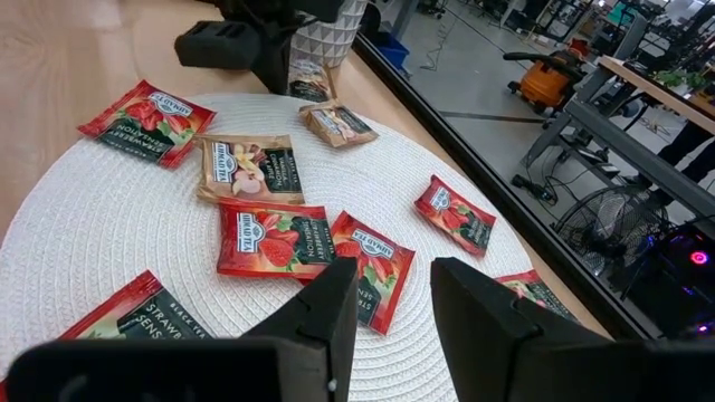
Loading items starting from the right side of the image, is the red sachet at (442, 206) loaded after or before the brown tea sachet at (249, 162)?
Before.
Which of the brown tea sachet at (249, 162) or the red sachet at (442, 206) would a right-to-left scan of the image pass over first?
The red sachet.
